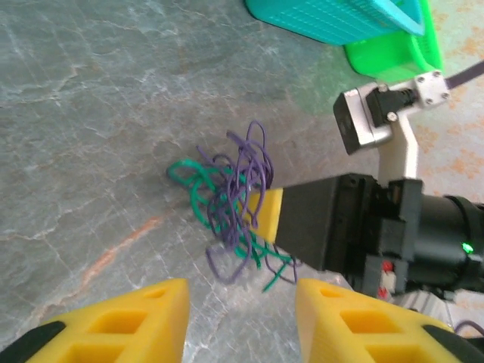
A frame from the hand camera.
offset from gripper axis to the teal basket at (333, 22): right 0.097 metres, up 0.089 metres
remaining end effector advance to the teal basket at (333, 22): 0.291 metres
